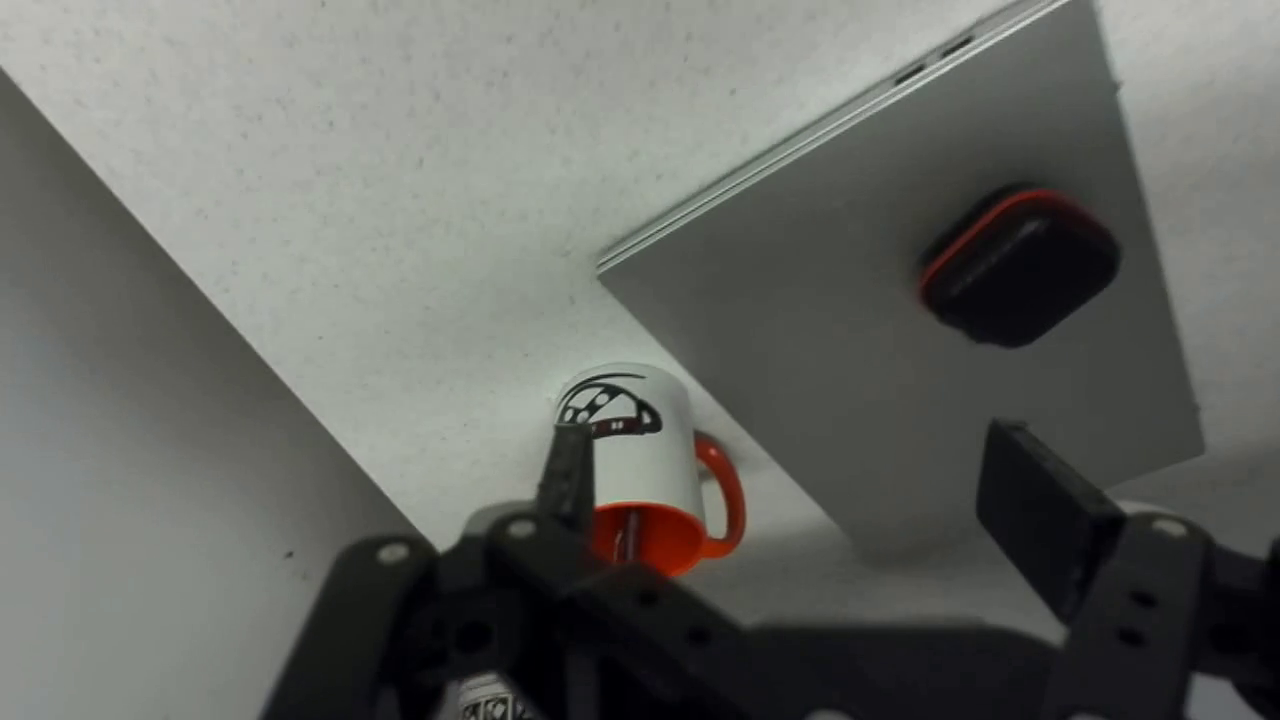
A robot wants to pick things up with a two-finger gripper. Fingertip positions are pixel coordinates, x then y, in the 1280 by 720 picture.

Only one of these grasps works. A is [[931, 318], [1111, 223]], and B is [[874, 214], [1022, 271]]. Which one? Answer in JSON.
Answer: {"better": "A", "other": "finger_hits_object"}

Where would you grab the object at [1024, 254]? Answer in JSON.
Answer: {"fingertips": [[917, 307], [1075, 178]]}

